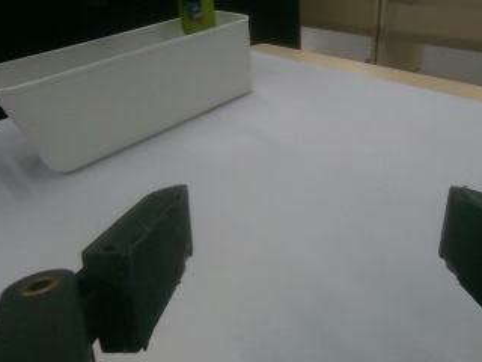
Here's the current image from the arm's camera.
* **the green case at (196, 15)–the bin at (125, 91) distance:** 14 centimetres
